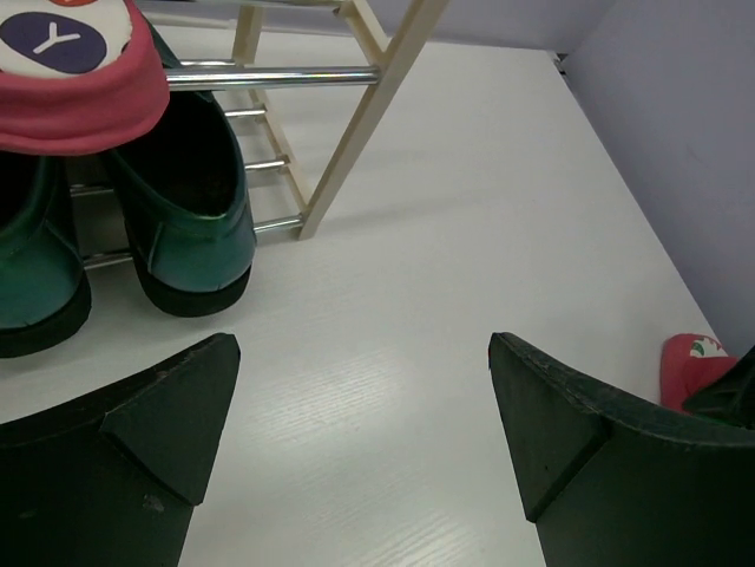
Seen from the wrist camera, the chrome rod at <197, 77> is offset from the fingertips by 75 mm left.
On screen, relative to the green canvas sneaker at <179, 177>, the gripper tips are lower.
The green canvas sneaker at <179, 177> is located 188 mm from the end effector's fingertips.
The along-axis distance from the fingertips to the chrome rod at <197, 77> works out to 120 mm.
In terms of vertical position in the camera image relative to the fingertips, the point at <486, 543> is further down.
